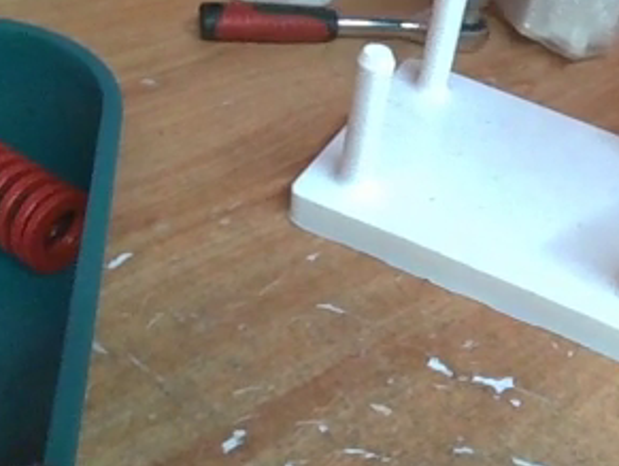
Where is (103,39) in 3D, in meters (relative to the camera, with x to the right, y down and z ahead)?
(-0.095, -0.091, 0.410)

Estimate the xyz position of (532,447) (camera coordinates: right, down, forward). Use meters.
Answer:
(0.072, 0.070, 0.264)

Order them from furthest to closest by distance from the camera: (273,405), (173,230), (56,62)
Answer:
(173,230) → (56,62) → (273,405)

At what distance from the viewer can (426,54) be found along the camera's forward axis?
1.201ft

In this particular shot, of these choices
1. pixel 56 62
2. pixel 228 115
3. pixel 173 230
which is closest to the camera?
pixel 56 62

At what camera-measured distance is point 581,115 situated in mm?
406

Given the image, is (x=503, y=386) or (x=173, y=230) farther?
(x=173, y=230)

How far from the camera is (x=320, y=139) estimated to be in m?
0.37

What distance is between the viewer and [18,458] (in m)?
0.25

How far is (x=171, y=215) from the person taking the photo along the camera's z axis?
1.077 feet

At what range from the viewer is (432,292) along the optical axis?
12.21 inches

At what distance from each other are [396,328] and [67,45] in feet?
0.48

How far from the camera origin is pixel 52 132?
1.003 feet

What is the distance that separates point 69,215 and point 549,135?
0.20 metres

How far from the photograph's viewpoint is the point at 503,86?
1.373 feet

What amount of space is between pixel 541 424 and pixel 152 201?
16.8cm

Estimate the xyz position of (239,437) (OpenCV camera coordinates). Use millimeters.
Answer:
(-20, 62, 261)

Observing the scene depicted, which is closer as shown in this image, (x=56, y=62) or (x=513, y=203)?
(x=56, y=62)

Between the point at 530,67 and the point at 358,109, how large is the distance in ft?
0.57

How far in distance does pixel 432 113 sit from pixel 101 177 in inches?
6.75

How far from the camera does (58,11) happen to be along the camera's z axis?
423 millimetres

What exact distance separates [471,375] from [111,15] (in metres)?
0.26

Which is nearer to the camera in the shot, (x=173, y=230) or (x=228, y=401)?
(x=228, y=401)
